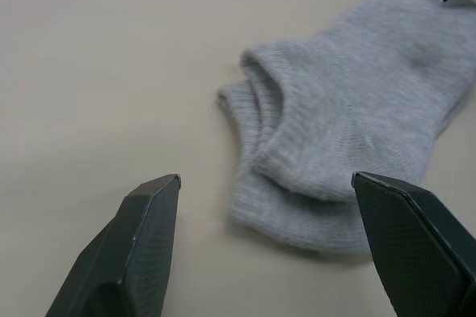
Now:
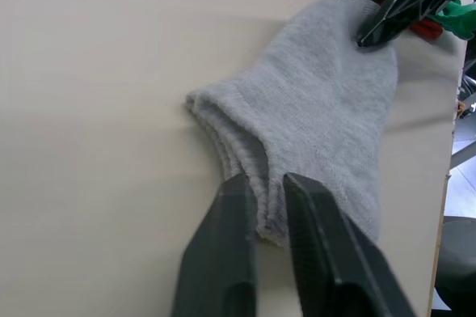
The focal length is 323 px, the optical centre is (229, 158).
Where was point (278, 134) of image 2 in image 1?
moved
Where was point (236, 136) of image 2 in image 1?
moved
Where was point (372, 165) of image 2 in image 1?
moved
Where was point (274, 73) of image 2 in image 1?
moved
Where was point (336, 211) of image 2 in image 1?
on the gripper
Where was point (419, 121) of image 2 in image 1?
out of view
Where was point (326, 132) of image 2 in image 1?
moved
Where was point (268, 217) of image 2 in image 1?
moved
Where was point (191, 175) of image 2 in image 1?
moved
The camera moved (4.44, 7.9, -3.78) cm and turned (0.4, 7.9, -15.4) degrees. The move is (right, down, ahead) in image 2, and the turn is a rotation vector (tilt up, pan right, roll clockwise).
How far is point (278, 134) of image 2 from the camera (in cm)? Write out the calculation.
Match in image 1: it moved, so can't triangulate
Depth ≈ 12.4 cm
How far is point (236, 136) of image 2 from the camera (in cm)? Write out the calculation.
Match in image 1: it moved, so can't triangulate
Depth ≈ 11.9 cm
